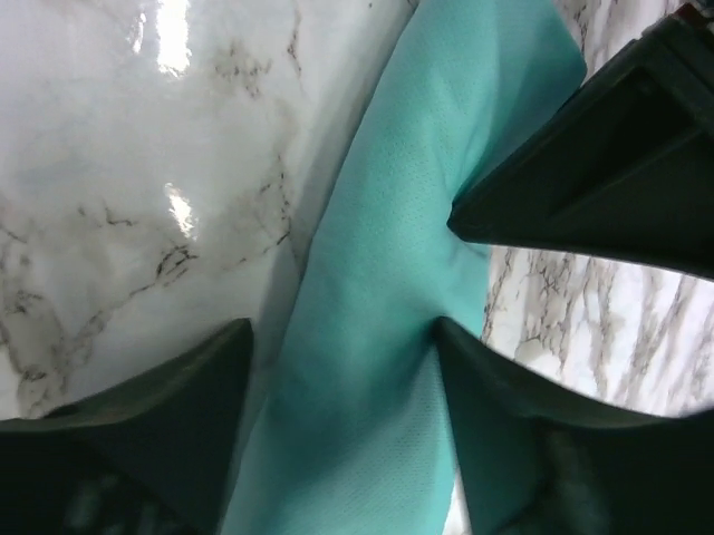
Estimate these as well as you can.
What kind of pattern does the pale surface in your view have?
Dark marble-like veining

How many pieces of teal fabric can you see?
You can see one piece of teal fabric.

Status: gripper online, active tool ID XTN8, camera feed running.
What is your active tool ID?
XTN8

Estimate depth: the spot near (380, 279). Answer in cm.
13.9 cm

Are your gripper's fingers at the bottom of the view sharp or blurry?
Blurry, out of focus

